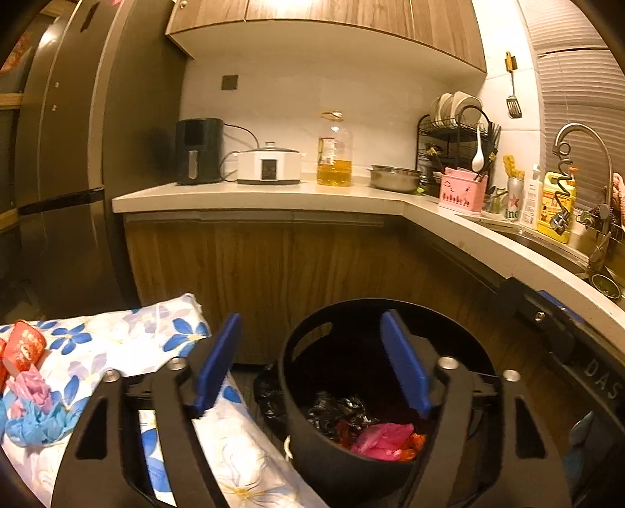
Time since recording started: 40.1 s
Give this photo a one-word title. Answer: Kitchen
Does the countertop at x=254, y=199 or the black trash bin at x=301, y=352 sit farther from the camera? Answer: The countertop
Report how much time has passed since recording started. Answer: 40.1 s have passed since recording started.
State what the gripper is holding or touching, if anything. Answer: The gripper isn't holding anything; its jaws are open and empty.
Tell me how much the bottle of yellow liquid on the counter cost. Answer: Can't tell from the photo.
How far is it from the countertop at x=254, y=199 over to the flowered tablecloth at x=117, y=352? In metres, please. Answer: Roughly 0.531 meters
